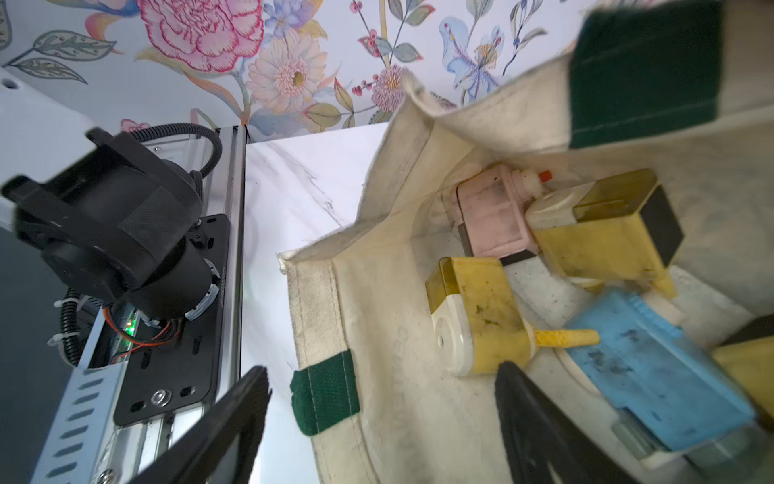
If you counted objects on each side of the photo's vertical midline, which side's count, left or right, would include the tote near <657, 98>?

right

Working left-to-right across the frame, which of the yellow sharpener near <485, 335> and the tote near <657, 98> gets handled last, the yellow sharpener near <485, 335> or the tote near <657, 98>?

the tote

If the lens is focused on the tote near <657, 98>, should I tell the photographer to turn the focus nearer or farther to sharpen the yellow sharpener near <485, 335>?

farther

